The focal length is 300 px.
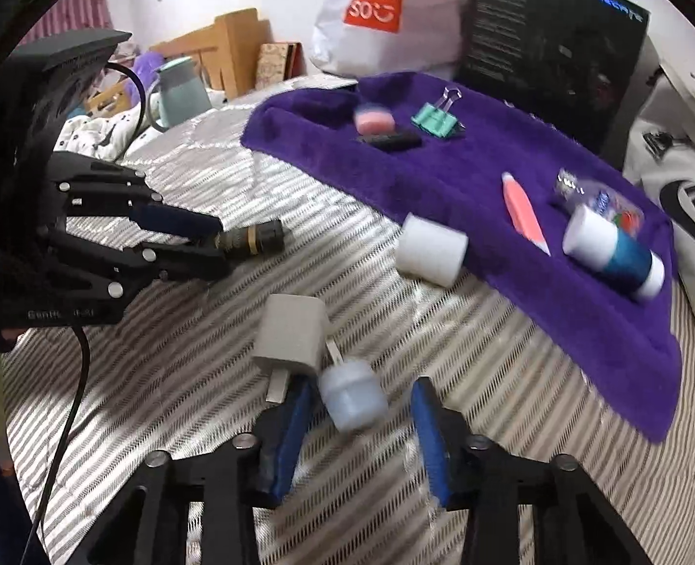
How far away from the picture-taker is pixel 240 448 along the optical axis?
70 mm

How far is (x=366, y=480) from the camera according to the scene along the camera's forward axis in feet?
0.326

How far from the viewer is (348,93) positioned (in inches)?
9.90

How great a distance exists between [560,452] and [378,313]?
0.115 metres

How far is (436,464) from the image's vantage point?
0.070 m

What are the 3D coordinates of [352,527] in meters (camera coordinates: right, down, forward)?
(0.001, 0.093, 0.087)

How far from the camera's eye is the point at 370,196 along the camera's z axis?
0.603 feet

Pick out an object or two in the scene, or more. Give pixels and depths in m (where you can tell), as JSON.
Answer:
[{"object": "grey plug", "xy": [289, 336], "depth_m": 0.112}, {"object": "small pale-blue jar", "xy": [352, 398], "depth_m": 0.104}, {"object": "purple towel", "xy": [453, 184]}]

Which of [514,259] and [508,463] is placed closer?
[508,463]

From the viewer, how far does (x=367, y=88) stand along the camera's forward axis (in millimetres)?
267

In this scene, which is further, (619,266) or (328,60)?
(328,60)

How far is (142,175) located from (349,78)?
0.359 meters

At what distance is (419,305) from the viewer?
0.486 ft

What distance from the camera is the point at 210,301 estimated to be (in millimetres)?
152

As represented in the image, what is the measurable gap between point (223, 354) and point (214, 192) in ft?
0.457

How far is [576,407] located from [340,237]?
16.2cm

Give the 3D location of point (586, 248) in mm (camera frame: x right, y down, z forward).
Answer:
(145, -25, 142)

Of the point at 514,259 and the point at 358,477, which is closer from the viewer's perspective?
the point at 358,477
